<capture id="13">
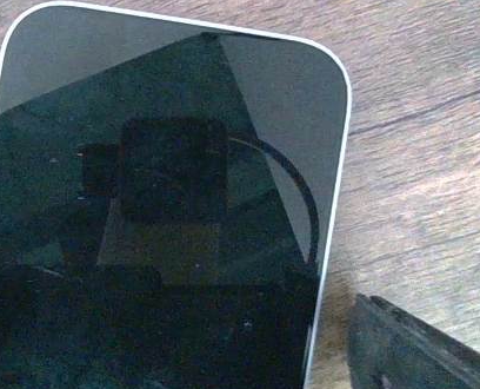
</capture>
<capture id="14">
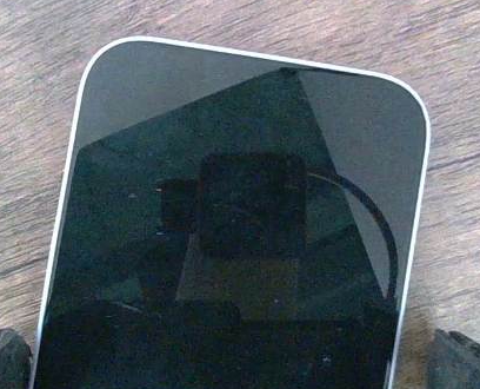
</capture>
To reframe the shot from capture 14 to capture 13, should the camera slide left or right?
right
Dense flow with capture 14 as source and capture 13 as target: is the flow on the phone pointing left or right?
left
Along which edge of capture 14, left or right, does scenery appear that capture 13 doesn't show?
left
